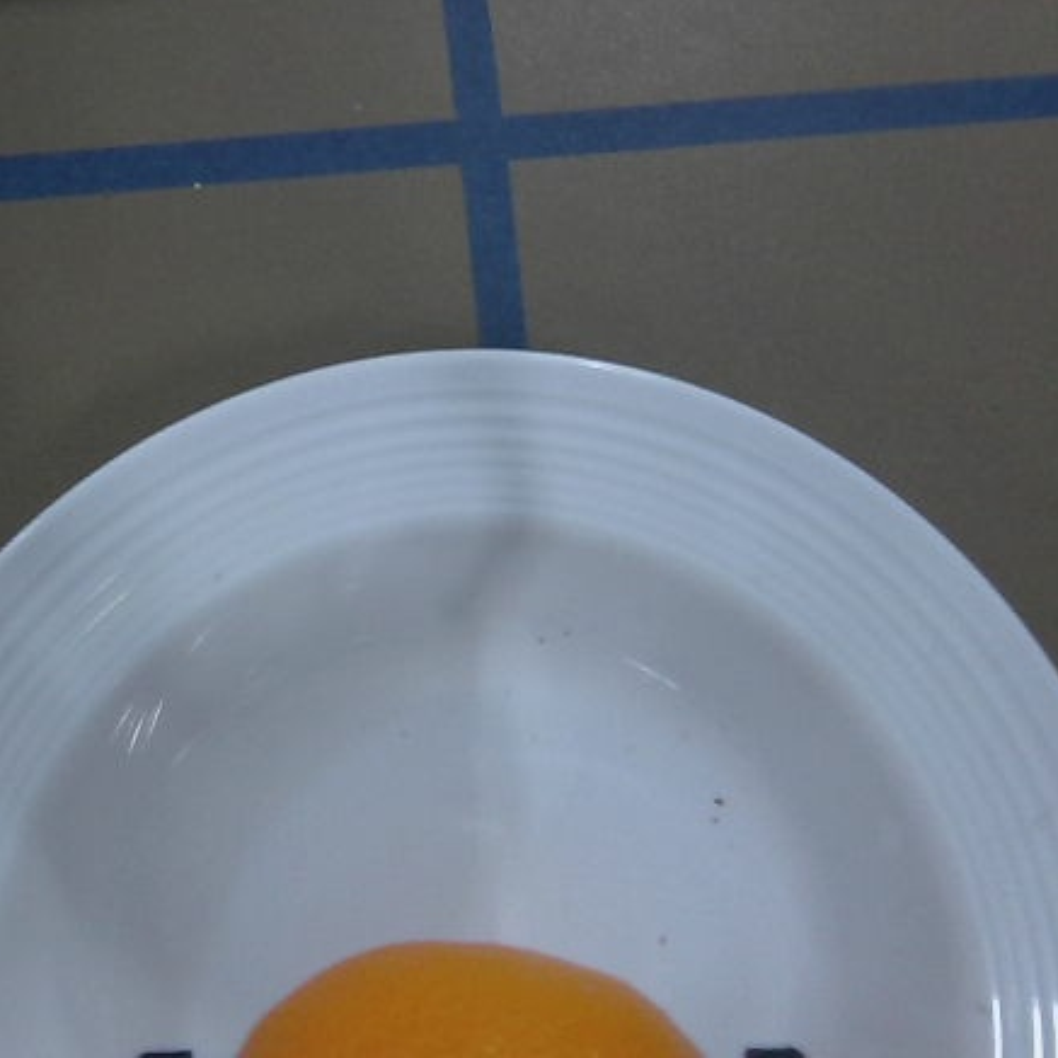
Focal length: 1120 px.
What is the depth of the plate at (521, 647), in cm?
20.8
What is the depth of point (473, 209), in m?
0.24
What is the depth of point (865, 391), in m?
0.23
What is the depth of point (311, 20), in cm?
24.3
